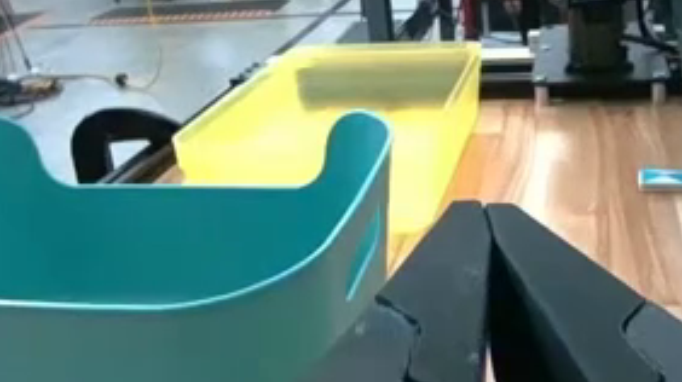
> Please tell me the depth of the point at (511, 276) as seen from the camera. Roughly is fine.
Approximately 84 millimeters.
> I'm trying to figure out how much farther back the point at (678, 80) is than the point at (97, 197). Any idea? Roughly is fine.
Approximately 222 millimeters.
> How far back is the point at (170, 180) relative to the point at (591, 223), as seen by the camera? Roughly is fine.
Approximately 157 millimeters.
